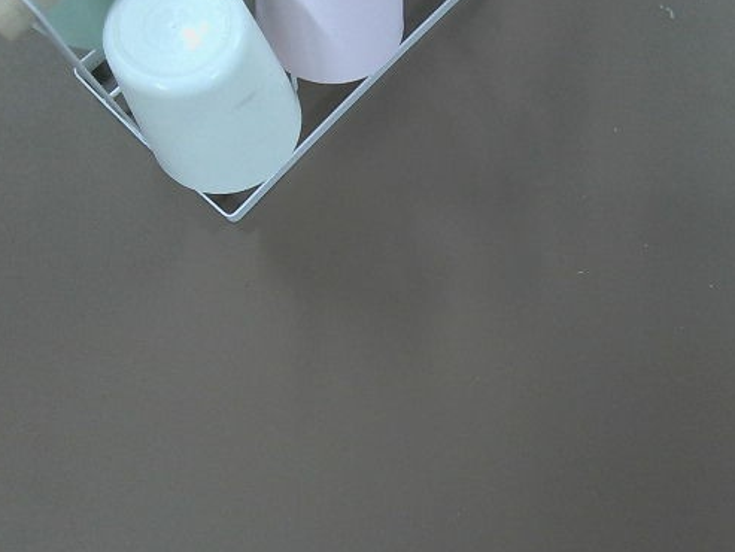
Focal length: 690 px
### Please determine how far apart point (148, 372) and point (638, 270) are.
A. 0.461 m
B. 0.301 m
B

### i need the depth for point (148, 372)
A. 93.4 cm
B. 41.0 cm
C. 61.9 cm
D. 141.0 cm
B

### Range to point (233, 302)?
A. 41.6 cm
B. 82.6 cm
A

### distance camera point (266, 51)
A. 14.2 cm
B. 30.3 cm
B

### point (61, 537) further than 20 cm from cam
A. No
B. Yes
B

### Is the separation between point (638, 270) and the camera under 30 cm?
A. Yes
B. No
B

